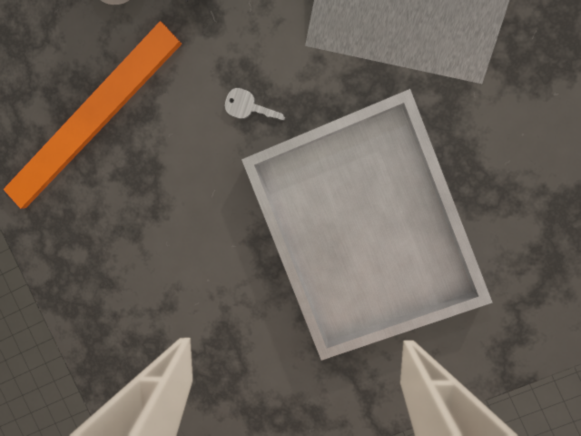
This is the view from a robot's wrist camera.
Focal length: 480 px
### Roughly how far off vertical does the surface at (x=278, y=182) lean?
90 degrees

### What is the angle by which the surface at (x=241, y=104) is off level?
0 degrees

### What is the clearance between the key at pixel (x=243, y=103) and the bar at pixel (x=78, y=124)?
0.06 metres

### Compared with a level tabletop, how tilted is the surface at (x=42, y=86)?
0 degrees

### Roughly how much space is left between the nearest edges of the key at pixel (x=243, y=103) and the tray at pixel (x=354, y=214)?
0.02 metres

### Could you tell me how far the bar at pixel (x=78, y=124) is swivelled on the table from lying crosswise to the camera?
43 degrees

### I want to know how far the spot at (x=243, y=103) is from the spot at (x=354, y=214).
0.12 metres

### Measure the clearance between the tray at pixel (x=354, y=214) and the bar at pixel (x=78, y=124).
0.10 metres

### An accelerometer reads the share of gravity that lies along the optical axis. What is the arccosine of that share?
9 degrees

